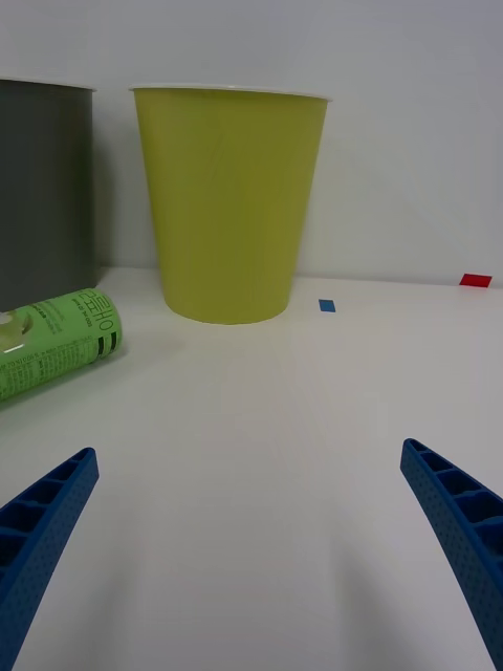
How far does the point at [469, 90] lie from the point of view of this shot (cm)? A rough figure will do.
around 50 centimeters

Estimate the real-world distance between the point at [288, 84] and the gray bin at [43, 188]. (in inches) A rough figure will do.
around 12 inches

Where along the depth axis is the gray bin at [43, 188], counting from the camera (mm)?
around 415 millimeters

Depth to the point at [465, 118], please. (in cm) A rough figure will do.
around 51 centimeters

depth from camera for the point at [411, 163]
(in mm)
around 539 millimeters

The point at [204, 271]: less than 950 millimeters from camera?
yep

